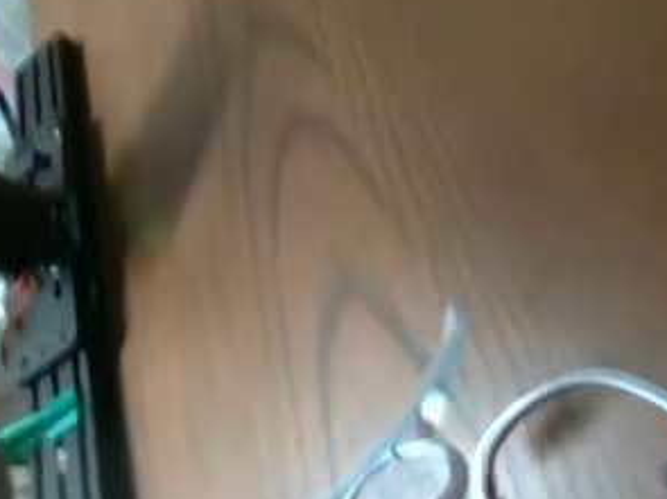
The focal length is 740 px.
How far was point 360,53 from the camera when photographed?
0.41m

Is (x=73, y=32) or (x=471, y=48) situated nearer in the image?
(x=471, y=48)

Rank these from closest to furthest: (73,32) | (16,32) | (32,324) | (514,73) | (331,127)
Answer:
(514,73) < (331,127) < (32,324) < (73,32) < (16,32)

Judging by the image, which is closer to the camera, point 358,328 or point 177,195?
point 358,328

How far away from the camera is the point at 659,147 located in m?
0.30

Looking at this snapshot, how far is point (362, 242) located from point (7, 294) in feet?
0.86

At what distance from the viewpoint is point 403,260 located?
35.4 centimetres

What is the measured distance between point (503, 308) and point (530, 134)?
0.269ft

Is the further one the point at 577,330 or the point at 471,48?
the point at 471,48

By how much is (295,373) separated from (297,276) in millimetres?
52

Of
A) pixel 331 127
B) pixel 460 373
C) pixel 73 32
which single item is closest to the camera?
pixel 460 373

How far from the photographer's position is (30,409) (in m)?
0.46

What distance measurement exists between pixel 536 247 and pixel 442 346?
2.36 inches

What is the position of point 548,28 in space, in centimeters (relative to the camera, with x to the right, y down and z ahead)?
(10.2, -10.6, 34.7)

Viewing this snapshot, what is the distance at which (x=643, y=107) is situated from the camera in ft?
1.01

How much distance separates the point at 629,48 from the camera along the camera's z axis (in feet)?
1.05

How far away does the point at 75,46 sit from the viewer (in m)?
0.62

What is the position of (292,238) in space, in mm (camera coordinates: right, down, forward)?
(-22, -6, 400)

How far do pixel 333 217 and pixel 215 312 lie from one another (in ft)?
0.29

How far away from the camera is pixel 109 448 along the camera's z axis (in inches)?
16.49

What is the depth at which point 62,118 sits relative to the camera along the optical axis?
548mm

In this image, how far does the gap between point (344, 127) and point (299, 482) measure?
0.19m

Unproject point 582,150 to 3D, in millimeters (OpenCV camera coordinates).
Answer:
(108, -43, 318)
